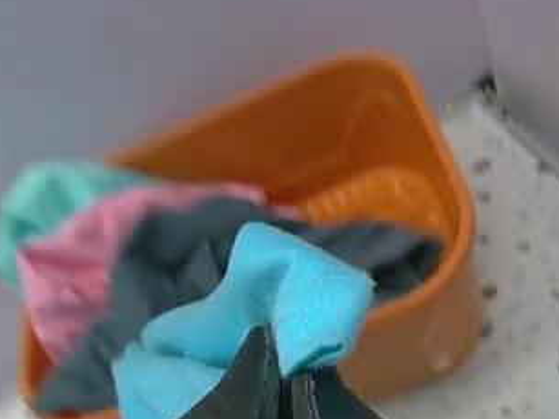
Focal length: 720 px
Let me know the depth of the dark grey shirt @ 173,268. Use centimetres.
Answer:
57
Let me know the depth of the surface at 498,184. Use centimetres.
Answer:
71
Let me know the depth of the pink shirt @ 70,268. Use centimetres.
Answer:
58
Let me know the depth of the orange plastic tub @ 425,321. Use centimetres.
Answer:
50
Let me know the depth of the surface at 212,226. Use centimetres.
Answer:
58
